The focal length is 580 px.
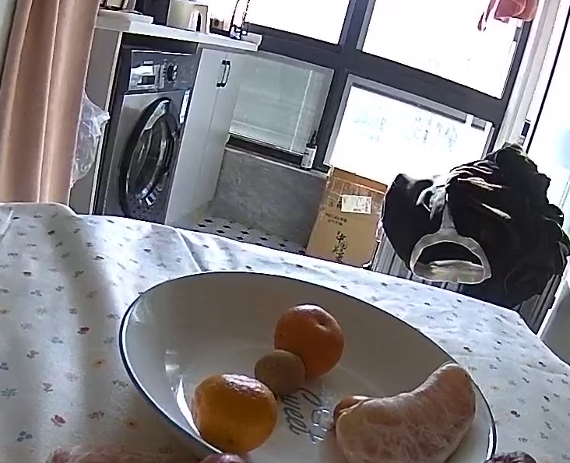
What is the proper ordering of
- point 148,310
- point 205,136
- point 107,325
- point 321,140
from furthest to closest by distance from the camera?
point 321,140 > point 205,136 > point 107,325 > point 148,310

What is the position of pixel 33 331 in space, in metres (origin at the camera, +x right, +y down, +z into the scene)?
(-0.147, 0.056, 0.313)

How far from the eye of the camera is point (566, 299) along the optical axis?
1.285 meters

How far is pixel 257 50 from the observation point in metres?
2.864

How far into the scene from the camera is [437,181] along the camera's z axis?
1.382m

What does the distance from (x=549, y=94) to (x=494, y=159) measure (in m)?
0.943

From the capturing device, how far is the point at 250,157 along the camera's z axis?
9.493 ft

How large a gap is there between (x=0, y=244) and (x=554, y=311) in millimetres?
1275

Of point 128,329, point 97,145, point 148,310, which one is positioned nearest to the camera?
point 128,329

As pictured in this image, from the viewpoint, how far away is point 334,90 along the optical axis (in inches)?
112.02

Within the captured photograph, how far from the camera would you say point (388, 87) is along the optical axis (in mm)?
2786

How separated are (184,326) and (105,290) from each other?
7.9 centimetres

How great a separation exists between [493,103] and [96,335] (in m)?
2.696

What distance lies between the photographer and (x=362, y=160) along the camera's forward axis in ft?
9.624

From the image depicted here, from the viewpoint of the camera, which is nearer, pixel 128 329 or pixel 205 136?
pixel 128 329

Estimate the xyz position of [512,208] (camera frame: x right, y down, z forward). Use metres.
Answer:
(0.503, -0.066, 1.216)

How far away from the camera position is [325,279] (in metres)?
0.525

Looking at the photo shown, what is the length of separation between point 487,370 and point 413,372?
0.390ft

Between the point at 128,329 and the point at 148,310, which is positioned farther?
the point at 148,310

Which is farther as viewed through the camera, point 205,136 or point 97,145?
point 205,136

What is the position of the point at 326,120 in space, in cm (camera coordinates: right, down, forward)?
(21.4, -56.6, 289.0)

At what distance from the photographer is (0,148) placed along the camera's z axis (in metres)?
1.111

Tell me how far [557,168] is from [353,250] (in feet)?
3.320
